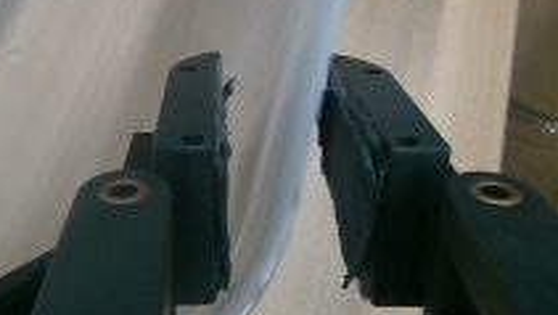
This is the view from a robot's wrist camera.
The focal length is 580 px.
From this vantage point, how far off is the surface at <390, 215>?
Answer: 3.3 inches
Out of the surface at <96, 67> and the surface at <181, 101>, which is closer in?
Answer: the surface at <181, 101>
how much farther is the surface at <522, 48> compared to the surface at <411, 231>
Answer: 6.4 inches
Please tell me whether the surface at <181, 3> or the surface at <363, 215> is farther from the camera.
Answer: the surface at <181, 3>
